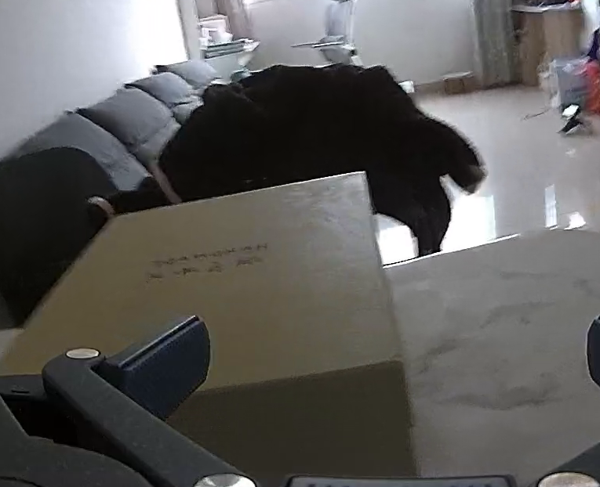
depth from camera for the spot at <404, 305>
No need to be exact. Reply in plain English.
It's about 0.5 meters away.
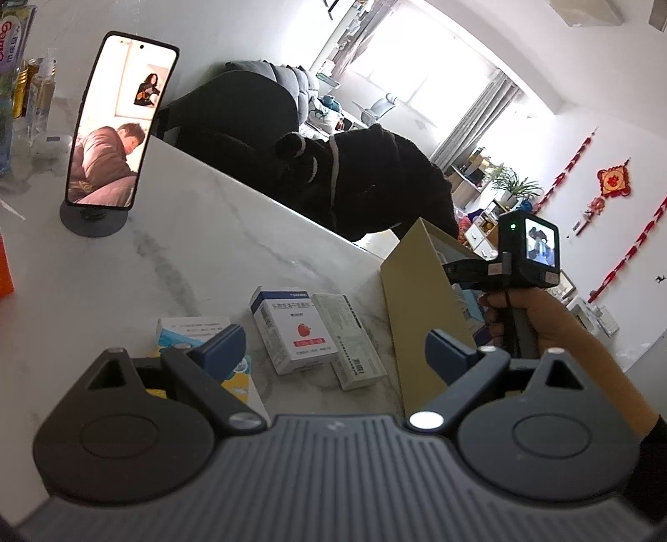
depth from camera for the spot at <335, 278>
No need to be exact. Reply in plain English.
It's about 0.4 meters away.
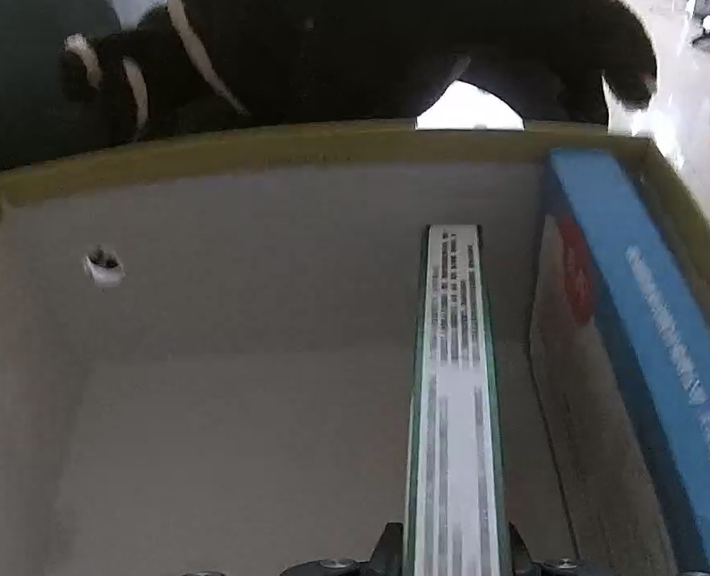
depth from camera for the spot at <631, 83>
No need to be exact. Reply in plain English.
It's about 0.7 meters away.
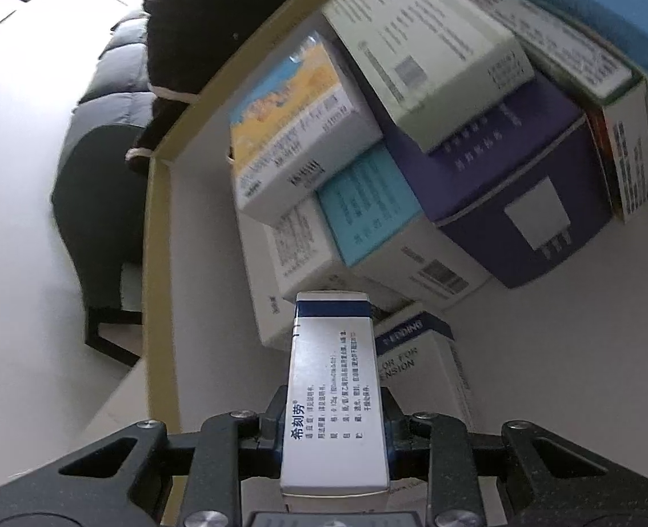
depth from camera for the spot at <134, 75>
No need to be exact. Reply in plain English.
It's about 1.5 meters away.
